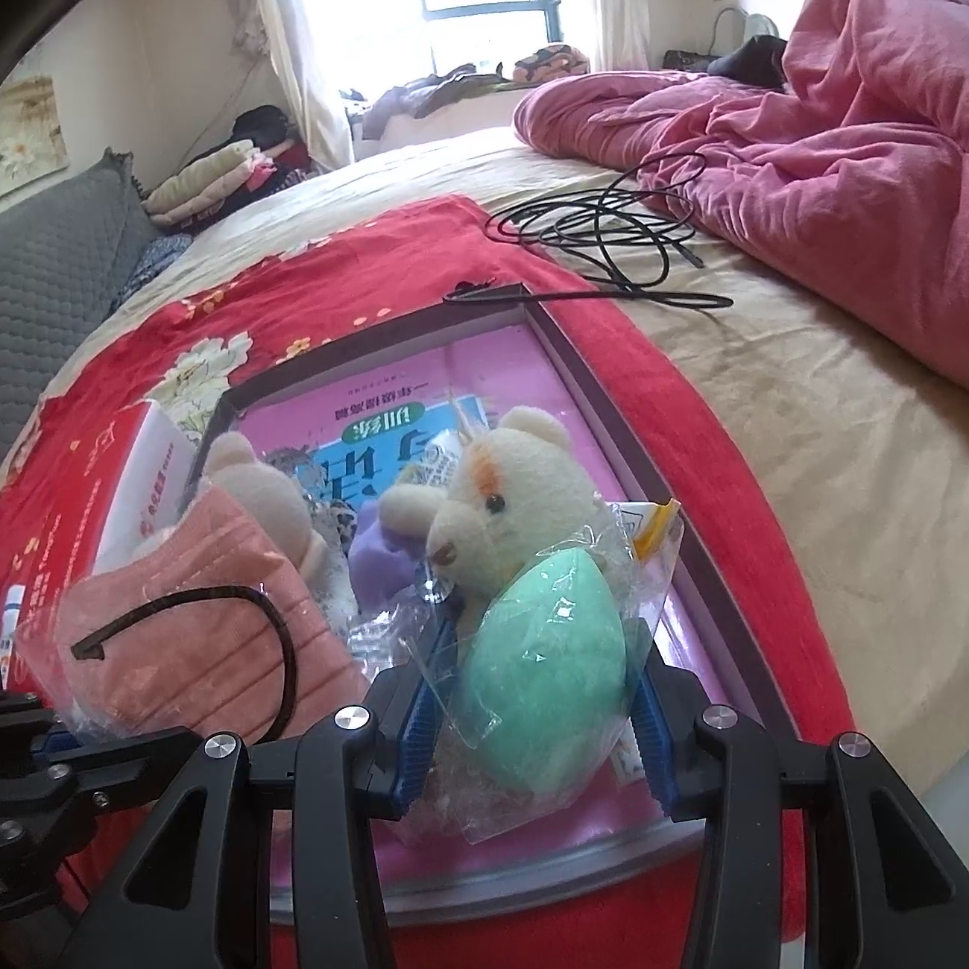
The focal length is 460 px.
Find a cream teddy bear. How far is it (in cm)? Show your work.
Pixel: (519, 496)
Endpoints: (430, 560), (574, 459)
Span in pixels = √((574 − 430)² + (560 − 459)²) = 176 px
True span ≈ 4.9 cm
Depth = focal length × true span ÷ span in pixels = 460 × 4.9 ÷ 176 = 12.8 cm
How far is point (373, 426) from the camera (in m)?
0.248
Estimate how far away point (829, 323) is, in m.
0.280
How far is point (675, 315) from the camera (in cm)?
29.5
